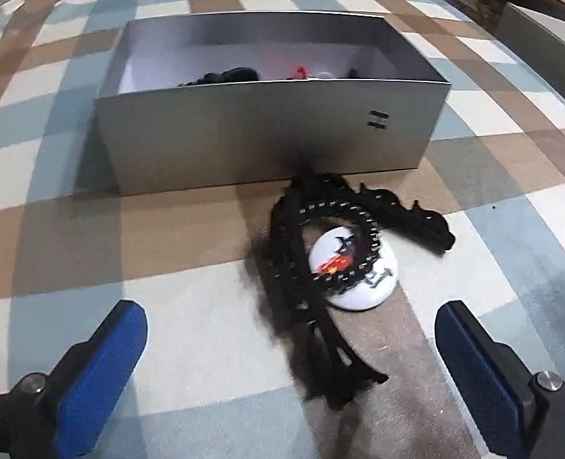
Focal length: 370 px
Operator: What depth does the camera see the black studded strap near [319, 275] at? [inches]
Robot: 6.5
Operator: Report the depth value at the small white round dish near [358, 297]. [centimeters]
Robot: 16.2
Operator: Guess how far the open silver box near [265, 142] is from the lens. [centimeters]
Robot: 18.3
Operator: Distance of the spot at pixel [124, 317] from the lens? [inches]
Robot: 3.9
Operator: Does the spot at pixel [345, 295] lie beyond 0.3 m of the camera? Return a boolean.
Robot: false
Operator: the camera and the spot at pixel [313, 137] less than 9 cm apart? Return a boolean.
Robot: false
